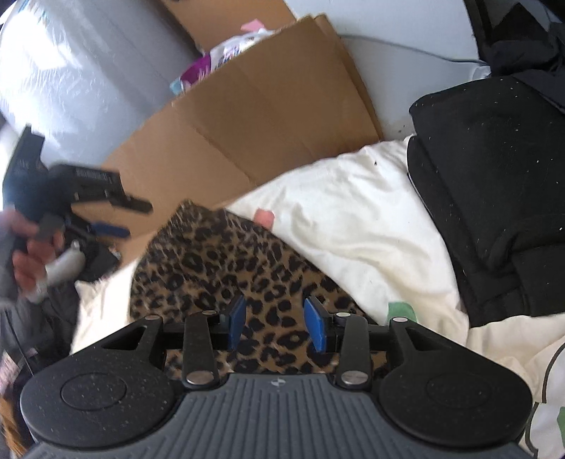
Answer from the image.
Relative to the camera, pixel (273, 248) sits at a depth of 329 mm.
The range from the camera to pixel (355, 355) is 70 mm.
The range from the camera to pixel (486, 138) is 198 mm.
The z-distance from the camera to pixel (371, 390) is 54 mm.
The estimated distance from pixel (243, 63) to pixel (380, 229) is 268 mm.
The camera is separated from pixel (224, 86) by 313 mm.
